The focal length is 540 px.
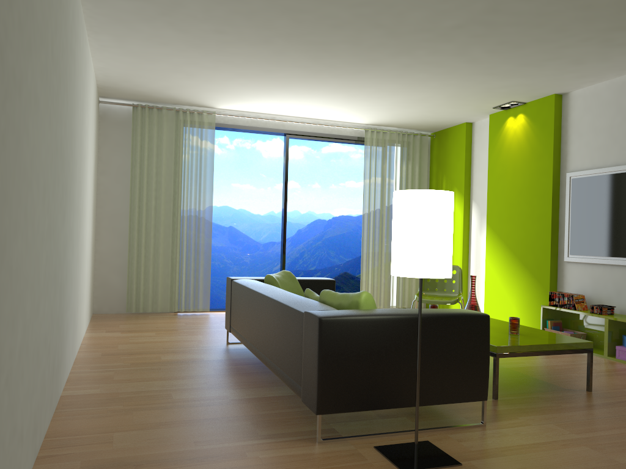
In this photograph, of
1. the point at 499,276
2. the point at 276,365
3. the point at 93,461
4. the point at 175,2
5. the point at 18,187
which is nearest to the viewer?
the point at 18,187

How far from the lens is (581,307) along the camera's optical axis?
17.4 ft

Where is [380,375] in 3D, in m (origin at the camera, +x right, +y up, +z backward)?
(0.34, -0.72, -2.75)

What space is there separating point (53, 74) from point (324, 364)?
74.7 inches

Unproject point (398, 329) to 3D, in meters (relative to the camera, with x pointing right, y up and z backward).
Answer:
(0.44, -0.49, -2.79)

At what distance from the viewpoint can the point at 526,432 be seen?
2919mm

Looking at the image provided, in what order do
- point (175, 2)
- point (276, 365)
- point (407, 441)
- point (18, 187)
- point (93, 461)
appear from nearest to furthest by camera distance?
point (18, 187), point (93, 461), point (407, 441), point (276, 365), point (175, 2)

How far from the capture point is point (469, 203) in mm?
7350

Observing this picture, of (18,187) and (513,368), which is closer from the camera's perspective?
(18,187)

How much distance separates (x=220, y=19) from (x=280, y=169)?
31.7 feet

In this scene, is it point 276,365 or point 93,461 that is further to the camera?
point 276,365

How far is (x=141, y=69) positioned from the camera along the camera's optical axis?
5.38 m

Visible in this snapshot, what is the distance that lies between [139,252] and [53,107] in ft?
14.1

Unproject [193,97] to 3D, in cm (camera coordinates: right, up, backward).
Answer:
(-142, 163, -642)

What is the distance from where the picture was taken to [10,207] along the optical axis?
5.56 ft

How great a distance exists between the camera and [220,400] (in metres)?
3.31

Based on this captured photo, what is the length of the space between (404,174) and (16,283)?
6567 mm

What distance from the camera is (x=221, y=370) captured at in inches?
160

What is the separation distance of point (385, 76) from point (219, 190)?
28.0 ft

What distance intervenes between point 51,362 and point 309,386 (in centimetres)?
136

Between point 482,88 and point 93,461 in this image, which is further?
point 482,88

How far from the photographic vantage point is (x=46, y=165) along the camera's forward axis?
2.44 m

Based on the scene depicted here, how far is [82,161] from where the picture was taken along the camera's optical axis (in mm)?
4429
